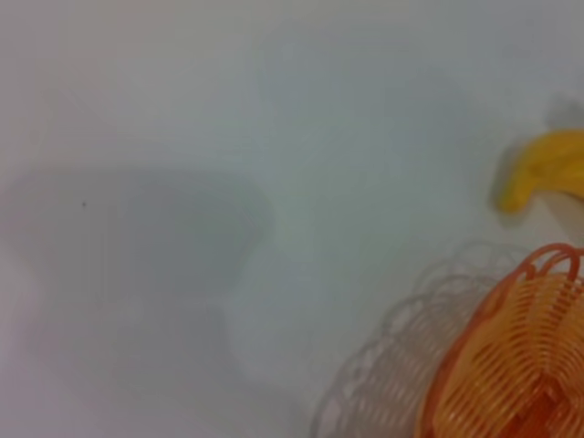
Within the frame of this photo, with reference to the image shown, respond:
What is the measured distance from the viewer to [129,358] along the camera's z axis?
19.8cm

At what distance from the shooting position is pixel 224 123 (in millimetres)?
266

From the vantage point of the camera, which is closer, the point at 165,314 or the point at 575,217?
the point at 165,314

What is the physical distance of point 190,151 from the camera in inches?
9.87

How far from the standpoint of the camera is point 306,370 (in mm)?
223

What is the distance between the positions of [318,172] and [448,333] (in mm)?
98

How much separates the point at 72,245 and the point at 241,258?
0.066 m

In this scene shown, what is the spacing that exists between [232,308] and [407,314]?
8.4cm

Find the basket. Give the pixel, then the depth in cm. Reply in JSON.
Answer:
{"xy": [516, 366], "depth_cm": 24.7}

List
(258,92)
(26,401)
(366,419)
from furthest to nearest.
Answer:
(258,92), (366,419), (26,401)

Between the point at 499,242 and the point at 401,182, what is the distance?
2.47 inches

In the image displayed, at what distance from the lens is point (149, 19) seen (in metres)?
0.278

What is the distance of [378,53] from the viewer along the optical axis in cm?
33.7

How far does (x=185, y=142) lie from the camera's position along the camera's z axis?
9.91 inches

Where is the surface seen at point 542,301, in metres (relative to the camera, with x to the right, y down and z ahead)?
(0.116, 0.036, 0.255)

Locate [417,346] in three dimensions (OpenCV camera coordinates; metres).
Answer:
(0.059, 0.056, 0.249)

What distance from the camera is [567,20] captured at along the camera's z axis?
1.488 feet

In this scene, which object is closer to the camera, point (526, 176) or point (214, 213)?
point (214, 213)
